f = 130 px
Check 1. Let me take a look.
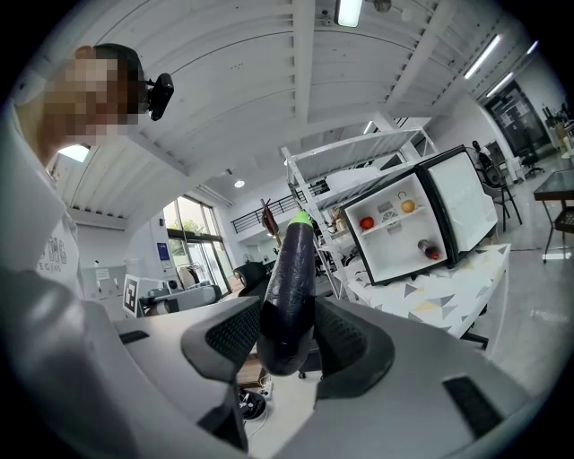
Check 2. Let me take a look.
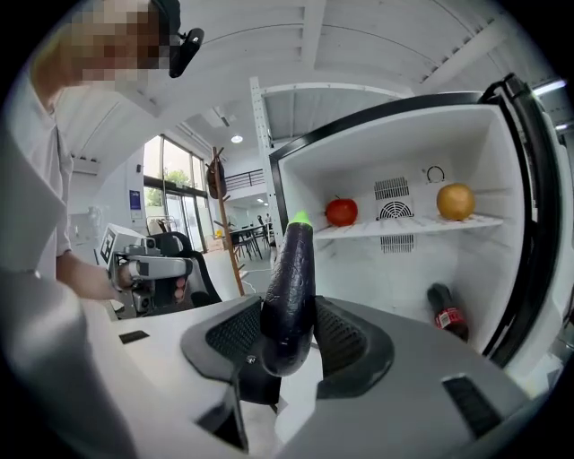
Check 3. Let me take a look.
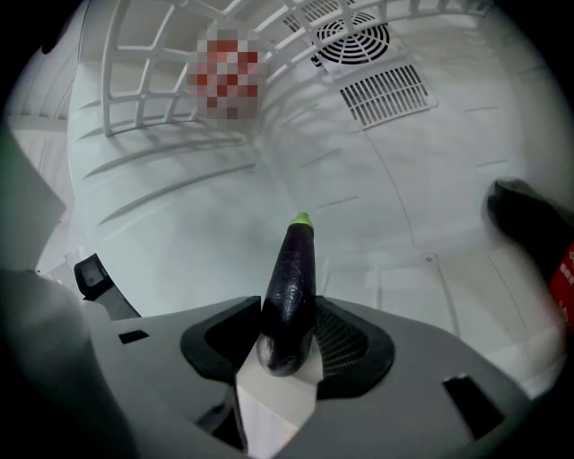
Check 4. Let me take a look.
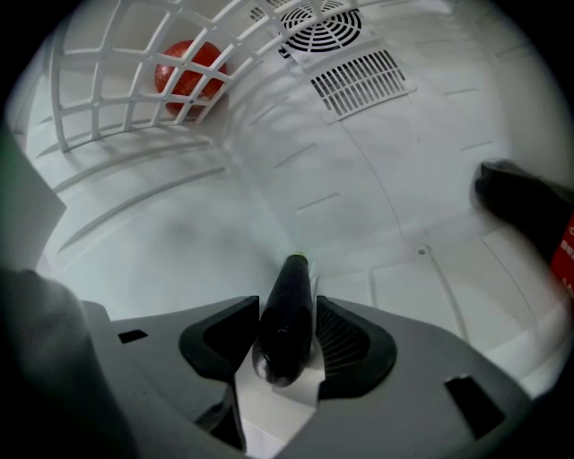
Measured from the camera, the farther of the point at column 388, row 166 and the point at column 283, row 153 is the point at column 283, row 153.
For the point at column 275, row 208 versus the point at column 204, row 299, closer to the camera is the point at column 204, row 299.
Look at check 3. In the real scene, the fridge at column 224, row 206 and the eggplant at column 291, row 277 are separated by 9.6 centimeters, point to point.
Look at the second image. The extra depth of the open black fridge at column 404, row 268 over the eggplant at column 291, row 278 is 18.6 centimeters.
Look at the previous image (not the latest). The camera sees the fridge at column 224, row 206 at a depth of 13.1 centimeters.
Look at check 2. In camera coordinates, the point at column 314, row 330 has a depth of 9.7 centimeters.
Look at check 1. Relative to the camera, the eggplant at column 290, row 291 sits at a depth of 10.2 centimeters.
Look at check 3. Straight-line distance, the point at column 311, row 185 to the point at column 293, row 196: 3.0 centimeters.
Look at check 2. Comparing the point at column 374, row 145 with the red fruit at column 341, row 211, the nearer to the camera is the point at column 374, row 145.
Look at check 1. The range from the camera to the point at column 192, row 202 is 475.3 centimeters.
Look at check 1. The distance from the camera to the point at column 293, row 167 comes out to 107.7 centimeters.
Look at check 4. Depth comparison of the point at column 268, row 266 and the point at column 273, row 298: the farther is the point at column 268, row 266.
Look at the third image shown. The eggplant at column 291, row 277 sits 10.9 centimeters from the camera.
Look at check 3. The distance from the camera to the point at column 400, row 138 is 9.5 centimeters.
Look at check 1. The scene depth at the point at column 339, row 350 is 6.7 centimeters.
